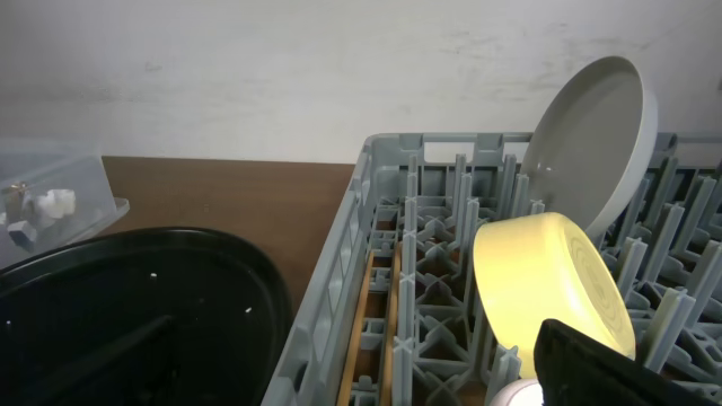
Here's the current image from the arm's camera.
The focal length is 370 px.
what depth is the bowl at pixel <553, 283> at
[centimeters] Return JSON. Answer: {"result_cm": 19.5}
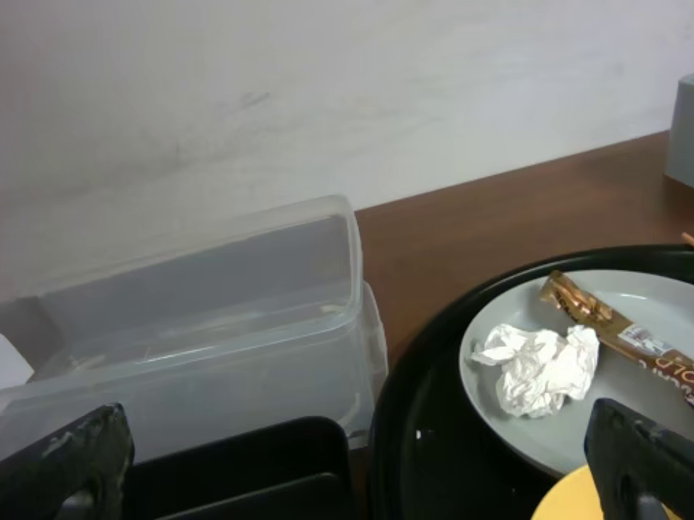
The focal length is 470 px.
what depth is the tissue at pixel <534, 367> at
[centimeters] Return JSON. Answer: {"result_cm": 28.5}
